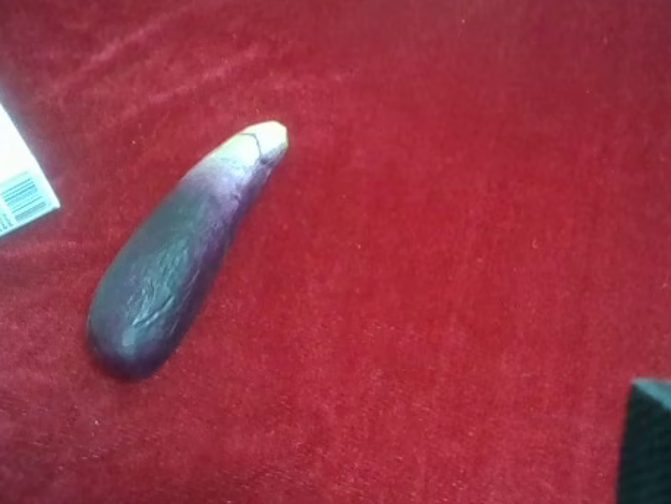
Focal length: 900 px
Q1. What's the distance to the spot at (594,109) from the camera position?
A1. 486 millimetres

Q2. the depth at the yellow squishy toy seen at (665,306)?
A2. Yellow squishy toy not visible

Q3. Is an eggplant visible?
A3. Yep

